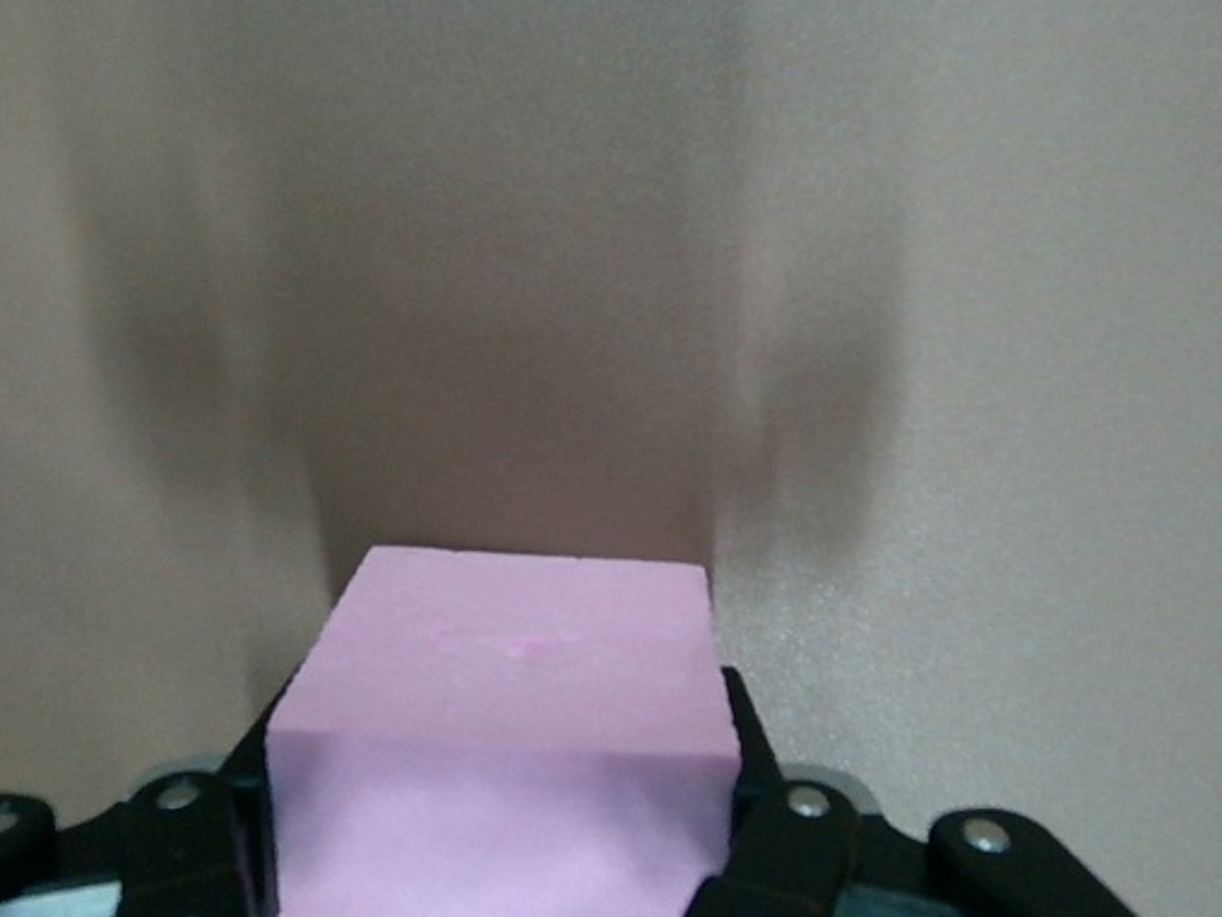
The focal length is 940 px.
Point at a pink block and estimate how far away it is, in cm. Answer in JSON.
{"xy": [503, 759], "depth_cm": 11.6}
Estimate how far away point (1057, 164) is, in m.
0.150
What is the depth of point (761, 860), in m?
0.099
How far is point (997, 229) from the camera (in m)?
0.153
